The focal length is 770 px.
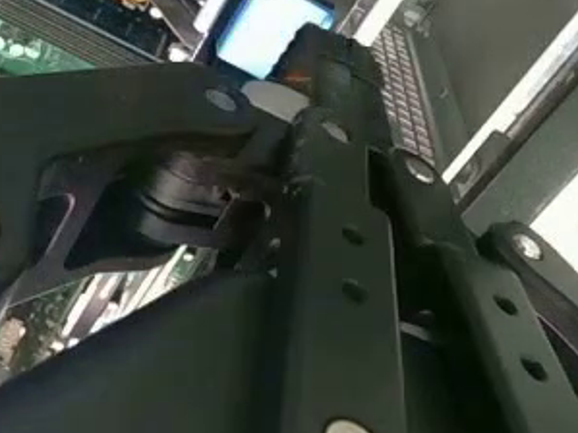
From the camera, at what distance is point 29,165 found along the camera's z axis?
0.08m

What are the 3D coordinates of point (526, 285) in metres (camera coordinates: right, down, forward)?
(0.035, 0.010, 0.114)

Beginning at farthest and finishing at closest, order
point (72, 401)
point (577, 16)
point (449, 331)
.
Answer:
1. point (577, 16)
2. point (449, 331)
3. point (72, 401)

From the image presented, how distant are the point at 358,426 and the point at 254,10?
145 mm

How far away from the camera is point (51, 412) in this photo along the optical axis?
64 mm

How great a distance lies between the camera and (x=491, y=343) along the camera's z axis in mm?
89

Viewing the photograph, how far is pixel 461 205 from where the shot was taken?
213mm

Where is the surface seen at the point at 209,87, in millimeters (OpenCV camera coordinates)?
(-12, -19, 113)

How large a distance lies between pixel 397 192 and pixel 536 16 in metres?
0.15

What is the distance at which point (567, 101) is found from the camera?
18.9 centimetres

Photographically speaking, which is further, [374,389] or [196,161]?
[196,161]

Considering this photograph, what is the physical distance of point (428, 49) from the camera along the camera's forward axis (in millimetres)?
325

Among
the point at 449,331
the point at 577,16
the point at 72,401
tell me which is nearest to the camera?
the point at 72,401

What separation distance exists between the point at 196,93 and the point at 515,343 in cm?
5.4

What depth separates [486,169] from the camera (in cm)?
20.7

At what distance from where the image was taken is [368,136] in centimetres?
12.9

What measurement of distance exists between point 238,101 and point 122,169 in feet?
0.08

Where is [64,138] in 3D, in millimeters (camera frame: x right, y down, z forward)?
(-26, -9, 88)

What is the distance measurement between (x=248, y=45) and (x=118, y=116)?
0.357 ft

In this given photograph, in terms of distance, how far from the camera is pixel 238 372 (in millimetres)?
77

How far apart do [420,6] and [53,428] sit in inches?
12.57

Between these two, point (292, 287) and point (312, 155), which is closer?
point (292, 287)

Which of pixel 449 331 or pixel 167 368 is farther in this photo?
pixel 449 331
